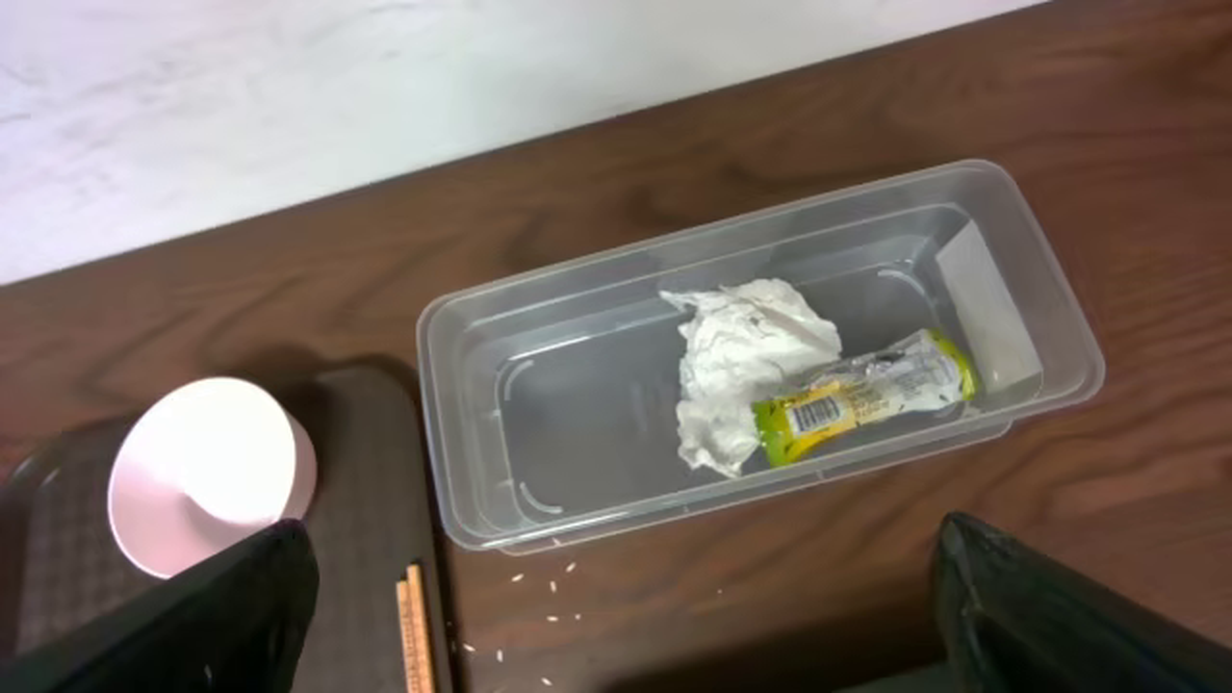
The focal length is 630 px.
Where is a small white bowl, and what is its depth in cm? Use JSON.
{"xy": [216, 461], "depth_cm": 41.1}
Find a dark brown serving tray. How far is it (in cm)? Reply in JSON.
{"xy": [70, 578], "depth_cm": 41.0}
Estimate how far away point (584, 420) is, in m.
0.404
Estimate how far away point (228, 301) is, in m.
0.465
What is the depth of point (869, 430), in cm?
37.5
